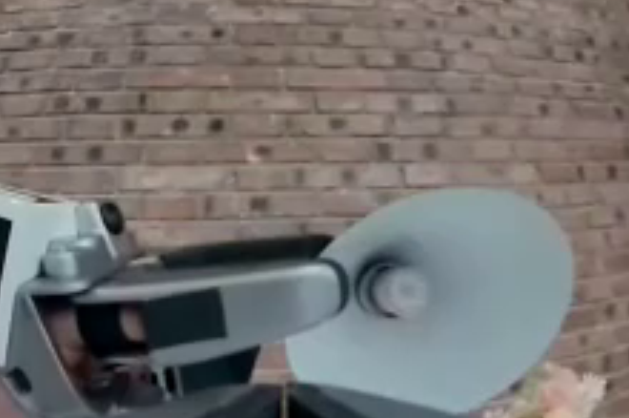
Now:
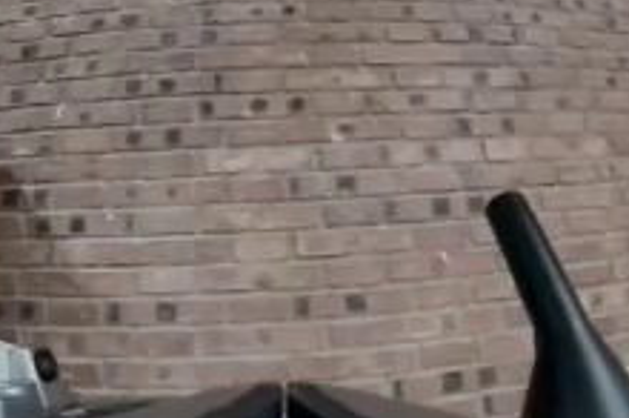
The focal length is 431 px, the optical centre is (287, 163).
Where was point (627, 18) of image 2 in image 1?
[566, 46]
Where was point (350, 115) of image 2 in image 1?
[268, 138]
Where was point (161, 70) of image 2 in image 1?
[89, 88]
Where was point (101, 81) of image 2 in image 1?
[32, 97]
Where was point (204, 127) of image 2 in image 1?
[125, 145]
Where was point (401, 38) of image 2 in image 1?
[327, 63]
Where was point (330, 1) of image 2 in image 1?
[259, 25]
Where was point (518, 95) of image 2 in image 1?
[443, 121]
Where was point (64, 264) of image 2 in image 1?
out of view
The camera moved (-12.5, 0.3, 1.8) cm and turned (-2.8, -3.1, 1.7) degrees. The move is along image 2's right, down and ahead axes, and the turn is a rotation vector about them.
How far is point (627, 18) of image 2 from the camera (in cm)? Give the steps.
Match in image 1: (566, 46)
Lens distortion: too large to triangulate
Depth: about 102.7 cm
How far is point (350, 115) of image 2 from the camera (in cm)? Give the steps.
Match in image 1: (268, 138)
Lens distortion: small
Corrected for the turn = (268, 138) rotated by (2.8, 3.1, -1.7) degrees = (290, 117)
Shift in x = 290 - 350 = -60 px
Pixels from centre = 290 - 287 = 3 px
Depth = (focal length * move right - pixels from centre * move ahead) / shift = (431 * (-12.5) - 3 * 1.8) / (-60) = (-5387.5 - 5.4) / (-60) = -5392.9 / (-60) = 89.9 cm
